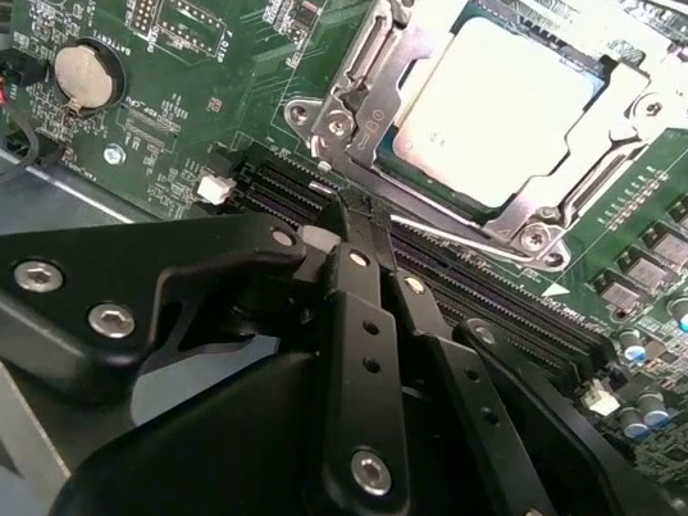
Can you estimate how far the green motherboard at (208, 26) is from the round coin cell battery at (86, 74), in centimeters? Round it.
4 cm
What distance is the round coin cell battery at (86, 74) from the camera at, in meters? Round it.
0.15 m
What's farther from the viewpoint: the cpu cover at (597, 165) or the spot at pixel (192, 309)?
the cpu cover at (597, 165)
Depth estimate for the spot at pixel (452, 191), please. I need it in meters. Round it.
0.16 m
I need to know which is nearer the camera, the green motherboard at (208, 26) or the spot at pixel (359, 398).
the spot at pixel (359, 398)
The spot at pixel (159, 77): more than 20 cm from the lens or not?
no
